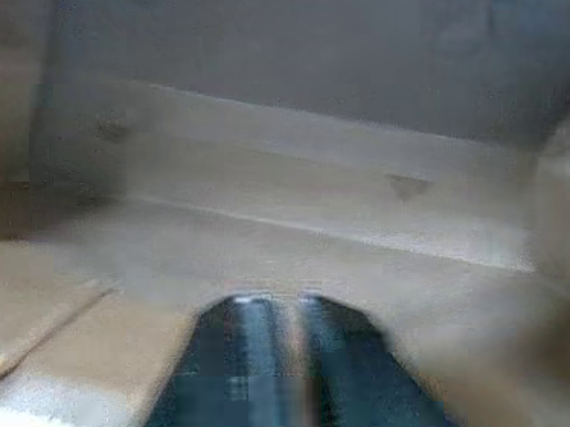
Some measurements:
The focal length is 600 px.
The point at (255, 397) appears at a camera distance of 6.5 centimeters.
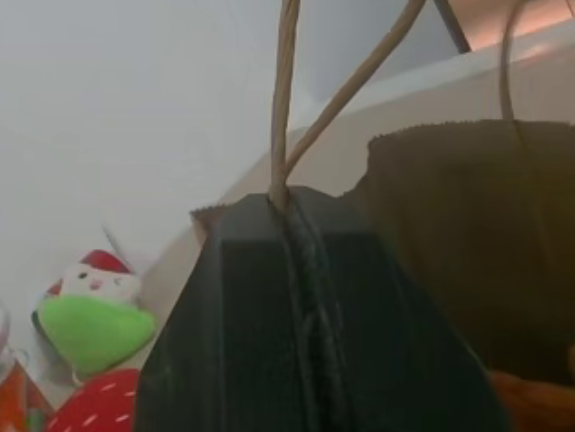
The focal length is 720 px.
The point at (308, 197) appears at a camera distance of 9.2 centimeters.
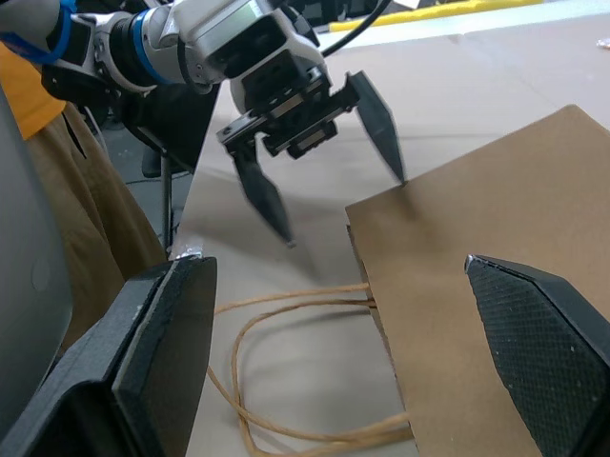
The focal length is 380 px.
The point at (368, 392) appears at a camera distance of 17.5 centimeters.
